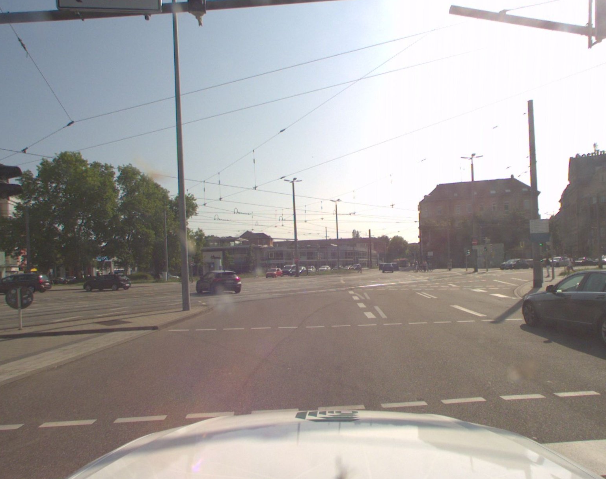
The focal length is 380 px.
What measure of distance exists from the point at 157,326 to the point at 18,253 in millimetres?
57342

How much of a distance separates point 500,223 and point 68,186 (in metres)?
74.1

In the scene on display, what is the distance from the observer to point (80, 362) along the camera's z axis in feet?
21.3

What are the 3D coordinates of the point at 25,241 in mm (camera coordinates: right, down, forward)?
(-36148, 428, 52186)

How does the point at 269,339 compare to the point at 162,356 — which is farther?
the point at 269,339

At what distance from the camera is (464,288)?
21316mm

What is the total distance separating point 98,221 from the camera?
58.5 metres

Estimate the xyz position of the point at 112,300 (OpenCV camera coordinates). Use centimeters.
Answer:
(-1026, 334, 2117)

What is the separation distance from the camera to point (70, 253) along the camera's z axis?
68317mm

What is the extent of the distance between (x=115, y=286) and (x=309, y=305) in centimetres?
2508

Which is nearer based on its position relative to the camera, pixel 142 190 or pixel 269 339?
pixel 269 339

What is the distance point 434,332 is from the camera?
332 inches

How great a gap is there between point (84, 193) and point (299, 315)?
172 ft

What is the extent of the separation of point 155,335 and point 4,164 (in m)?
4.53

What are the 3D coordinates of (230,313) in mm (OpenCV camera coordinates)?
(-2388, 2495, 12882)

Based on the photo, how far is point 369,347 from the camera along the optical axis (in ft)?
22.9

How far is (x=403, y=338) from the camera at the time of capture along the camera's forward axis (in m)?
7.83

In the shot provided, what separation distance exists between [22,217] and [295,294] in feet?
175

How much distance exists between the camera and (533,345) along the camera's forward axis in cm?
680

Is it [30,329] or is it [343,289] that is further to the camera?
[343,289]

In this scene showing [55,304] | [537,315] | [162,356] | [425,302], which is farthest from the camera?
[55,304]

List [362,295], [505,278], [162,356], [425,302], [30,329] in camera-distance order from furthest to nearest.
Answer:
[505,278] → [362,295] → [425,302] → [30,329] → [162,356]

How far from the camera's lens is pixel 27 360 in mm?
6685
